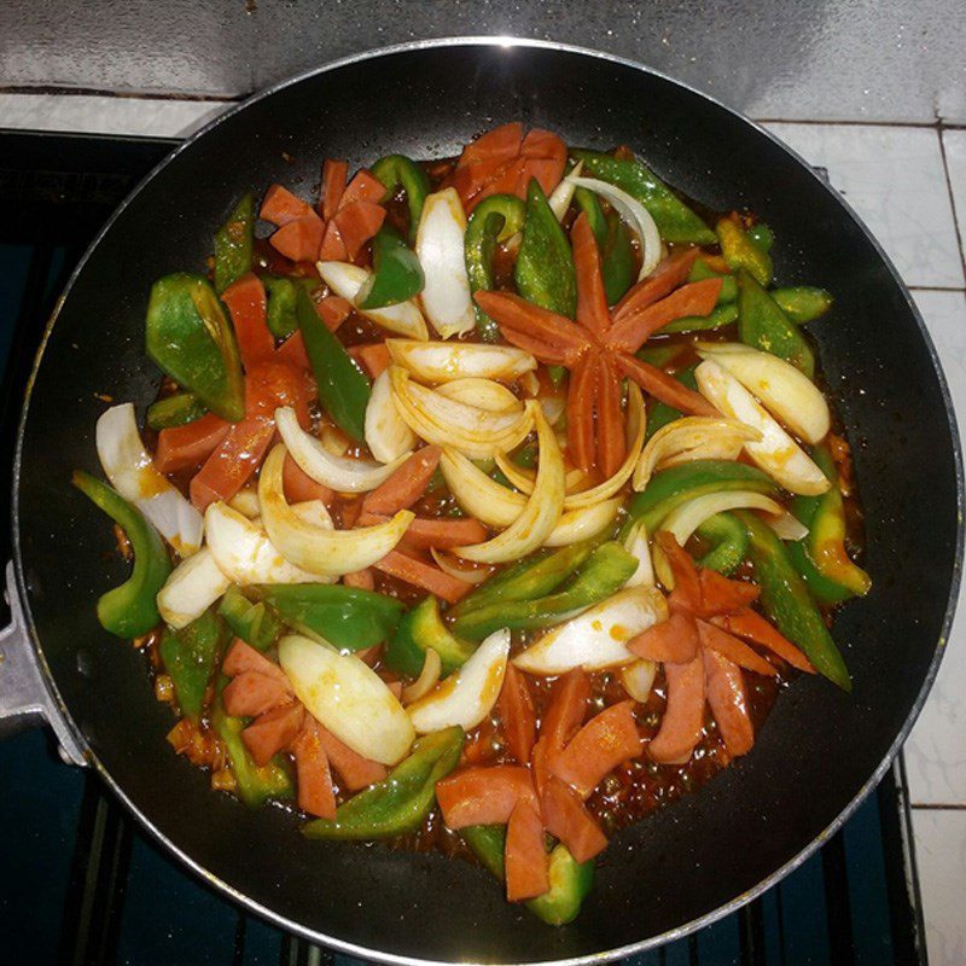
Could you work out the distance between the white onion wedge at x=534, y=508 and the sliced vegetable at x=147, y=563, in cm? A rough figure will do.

11

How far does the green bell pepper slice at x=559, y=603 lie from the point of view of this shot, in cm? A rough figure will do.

40

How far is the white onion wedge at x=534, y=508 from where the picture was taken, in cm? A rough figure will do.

41

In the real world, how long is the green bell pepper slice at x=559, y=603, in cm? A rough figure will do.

5

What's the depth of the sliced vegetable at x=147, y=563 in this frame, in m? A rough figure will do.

0.42

